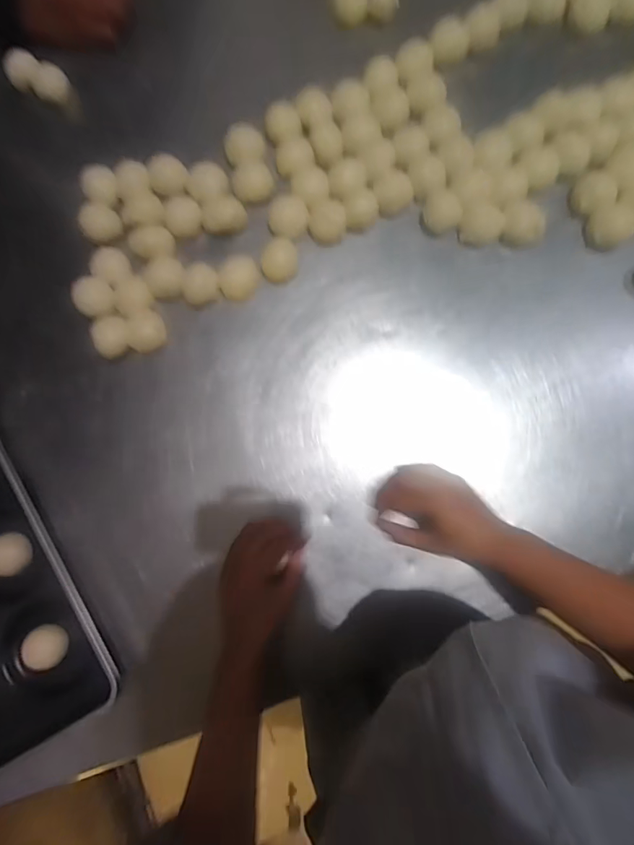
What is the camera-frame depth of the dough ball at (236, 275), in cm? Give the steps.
Opposite edges: (238, 255), (238, 301)
Physical span across the line of sight ≈ 5.5 cm
Span in the image = 301 - 255 = 46 px
Focal length ≈ 420 px
Distance = focal length · physical span / span in the image = 420 · 5.5 / 46 = 50.2 cm
